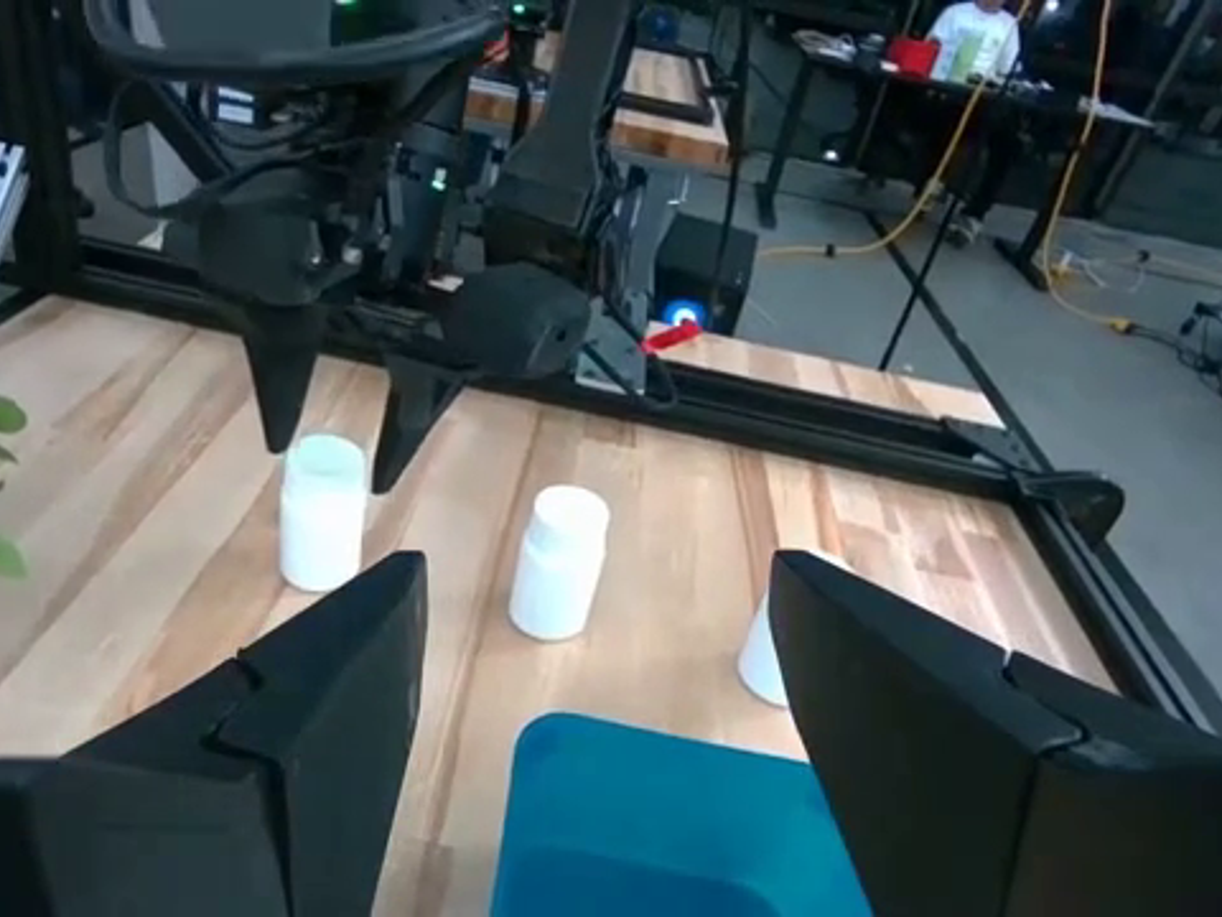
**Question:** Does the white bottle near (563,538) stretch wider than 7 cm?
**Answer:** No

